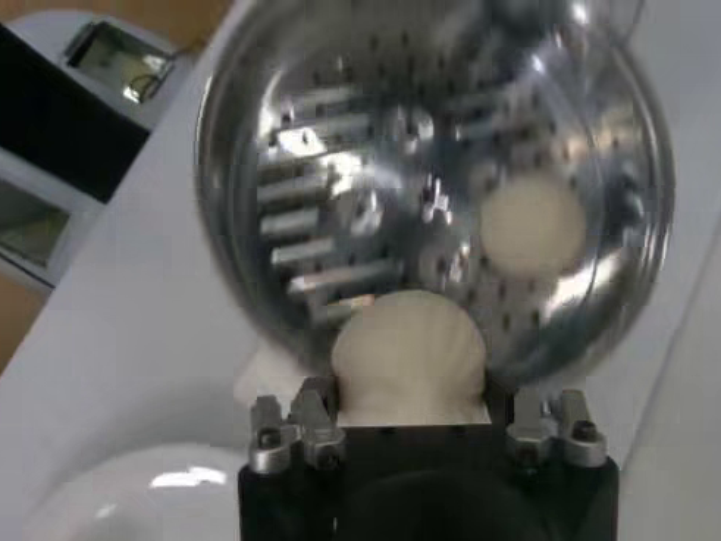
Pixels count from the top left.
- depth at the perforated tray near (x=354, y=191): 364 millimeters
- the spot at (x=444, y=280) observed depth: 359 millimeters
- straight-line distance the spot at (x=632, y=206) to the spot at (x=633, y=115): 61 millimeters
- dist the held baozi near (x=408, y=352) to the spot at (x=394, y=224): 156 millimeters
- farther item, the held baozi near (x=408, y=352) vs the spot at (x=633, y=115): The spot at (x=633, y=115)
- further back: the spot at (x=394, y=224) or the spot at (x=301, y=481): The spot at (x=394, y=224)
